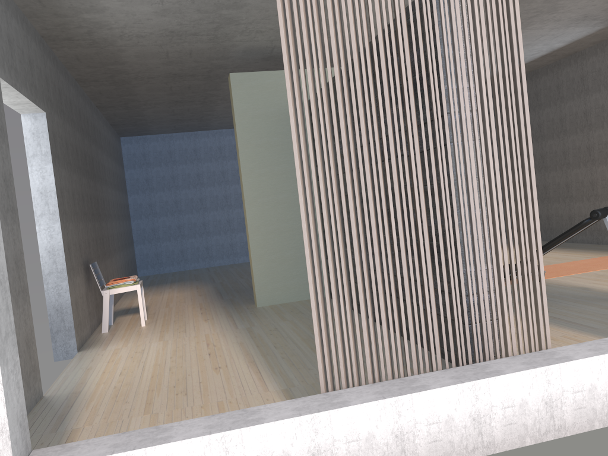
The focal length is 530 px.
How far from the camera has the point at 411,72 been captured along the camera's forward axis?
225 cm

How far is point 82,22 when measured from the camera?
4.42 metres

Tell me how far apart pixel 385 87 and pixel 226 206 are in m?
8.80

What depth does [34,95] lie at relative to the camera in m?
4.12

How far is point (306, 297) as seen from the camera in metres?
5.80

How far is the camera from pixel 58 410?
310cm

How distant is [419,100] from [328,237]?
0.71m

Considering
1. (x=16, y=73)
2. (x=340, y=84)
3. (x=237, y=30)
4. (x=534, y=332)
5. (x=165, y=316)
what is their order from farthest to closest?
1. (x=165, y=316)
2. (x=237, y=30)
3. (x=16, y=73)
4. (x=534, y=332)
5. (x=340, y=84)

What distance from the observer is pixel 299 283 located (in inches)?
228

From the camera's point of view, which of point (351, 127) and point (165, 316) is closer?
point (351, 127)

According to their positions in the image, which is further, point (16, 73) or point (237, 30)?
point (237, 30)

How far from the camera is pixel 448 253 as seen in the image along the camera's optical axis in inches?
90.4

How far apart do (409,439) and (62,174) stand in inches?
156

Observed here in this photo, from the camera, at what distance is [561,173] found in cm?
812

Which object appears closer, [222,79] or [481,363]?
[481,363]

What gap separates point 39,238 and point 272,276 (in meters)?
2.32

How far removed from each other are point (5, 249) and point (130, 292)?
5284mm

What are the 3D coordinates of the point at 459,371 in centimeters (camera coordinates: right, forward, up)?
(66, 222, -61)

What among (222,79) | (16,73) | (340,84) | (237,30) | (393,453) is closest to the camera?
(393,453)

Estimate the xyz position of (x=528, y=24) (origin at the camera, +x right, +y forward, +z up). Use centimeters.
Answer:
(251, 591, 228)

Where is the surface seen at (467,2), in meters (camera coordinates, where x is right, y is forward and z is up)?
(0.72, 2.30, 0.99)

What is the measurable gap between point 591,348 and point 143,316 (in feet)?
13.8

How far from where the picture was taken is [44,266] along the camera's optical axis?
4.44 metres
